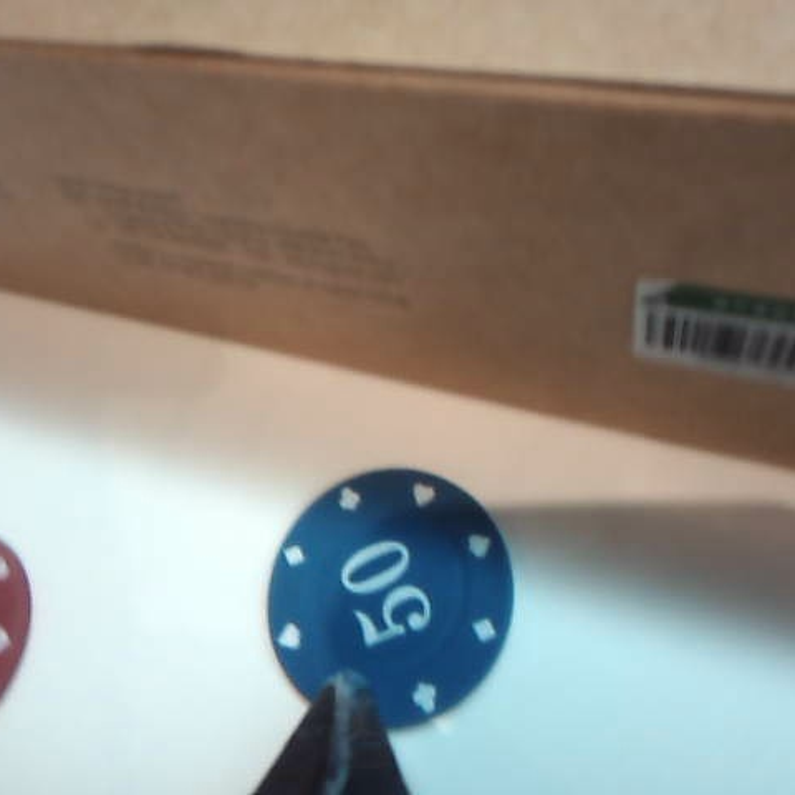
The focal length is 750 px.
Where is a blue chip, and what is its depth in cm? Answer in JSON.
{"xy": [393, 575], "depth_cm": 11.6}
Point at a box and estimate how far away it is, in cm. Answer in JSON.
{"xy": [462, 199], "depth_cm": 8.2}
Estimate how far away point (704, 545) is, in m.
0.11
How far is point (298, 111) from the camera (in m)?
0.08
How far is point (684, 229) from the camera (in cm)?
7.4
